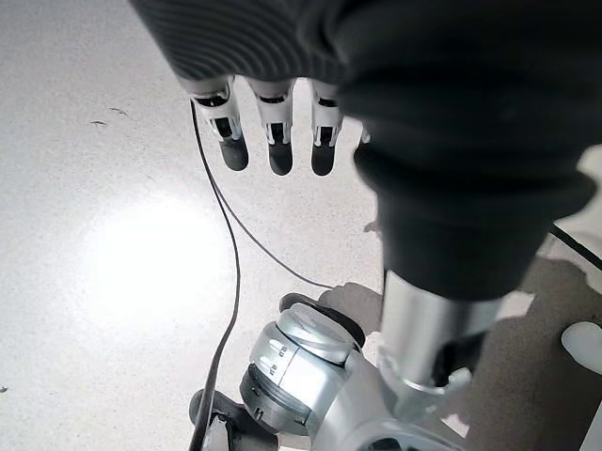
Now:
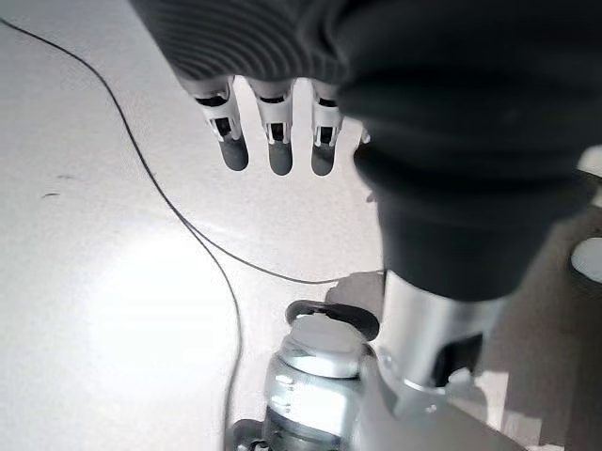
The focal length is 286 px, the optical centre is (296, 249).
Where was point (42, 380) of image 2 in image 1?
[34, 291]
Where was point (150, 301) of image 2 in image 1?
[159, 250]
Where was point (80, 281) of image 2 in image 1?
[100, 211]
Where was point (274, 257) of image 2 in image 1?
[286, 247]
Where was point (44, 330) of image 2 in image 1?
[51, 245]
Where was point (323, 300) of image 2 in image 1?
[318, 300]
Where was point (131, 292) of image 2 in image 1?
[144, 236]
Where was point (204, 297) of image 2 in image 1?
[210, 262]
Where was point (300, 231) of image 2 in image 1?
[318, 230]
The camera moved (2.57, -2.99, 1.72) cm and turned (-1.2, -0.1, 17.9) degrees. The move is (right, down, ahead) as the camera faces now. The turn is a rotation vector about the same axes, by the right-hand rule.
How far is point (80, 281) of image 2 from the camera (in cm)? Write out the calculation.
In image 1: (100, 211)
Lens distortion: small
Corrected for the turn = (100, 211) rotated by (1.2, 0.1, -17.9) degrees = (97, 267)
Shift in x = 97 - 80 = 17 px
Pixels from centre = 97 - 296 = -199 px
Depth = (focal length · move right - pixels from centre · move ahead) / shift = (286 · 2.57 - (-199) · 1.72) / 17 = (735.02 - (-342.28)) / 17 = 1077.3 / 17 = 63.4 cm
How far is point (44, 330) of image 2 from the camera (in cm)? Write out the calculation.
In image 1: (51, 245)
Lens distortion: small
Corrected for the turn = (51, 245) rotated by (1.2, 0.1, -17.9) degrees = (62, 314)
Shift in x = 62 - 44 = 18 px
Pixels from centre = 62 - 296 = -234 px
Depth = (focal length · move right - pixels from centre · move ahead) / shift = (286 · 2.57 - (-234) · 1.72) / 18 = (735.02 - (-402.48)) / 18 = 1137.5 / 18 = 63.2 cm
